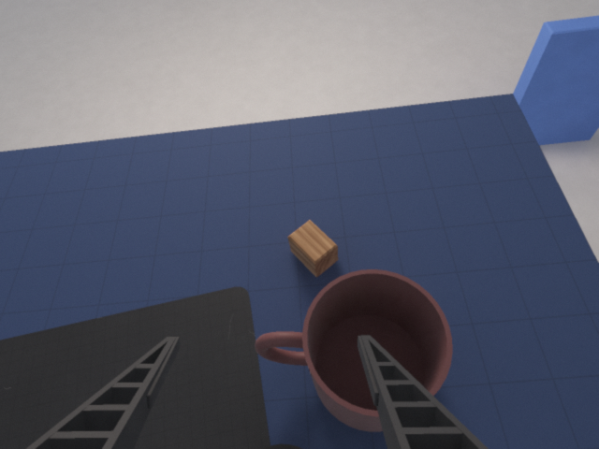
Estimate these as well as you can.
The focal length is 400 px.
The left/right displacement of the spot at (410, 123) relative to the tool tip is 14.3 centimetres to the right.
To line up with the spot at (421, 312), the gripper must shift right.
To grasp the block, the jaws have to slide right.
